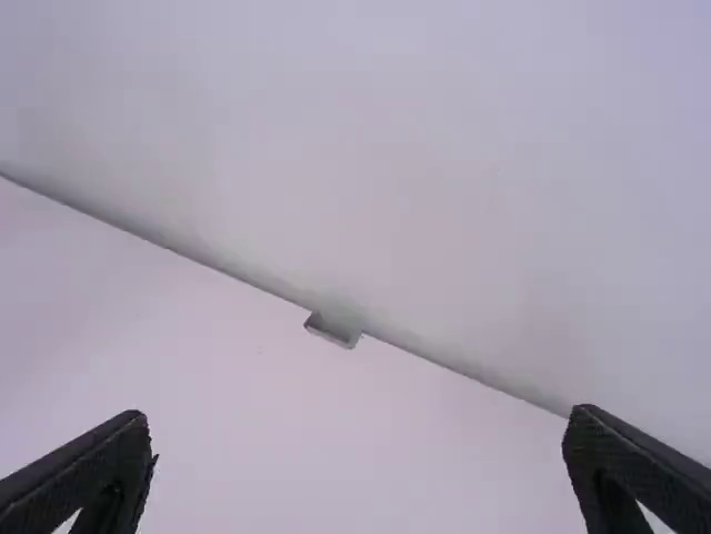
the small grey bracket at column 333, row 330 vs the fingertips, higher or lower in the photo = higher
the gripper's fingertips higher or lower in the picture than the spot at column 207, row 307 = lower
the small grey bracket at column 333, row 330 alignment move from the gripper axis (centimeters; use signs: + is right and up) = [-3.0, -21.7]
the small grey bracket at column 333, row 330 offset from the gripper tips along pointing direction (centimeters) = 36.7
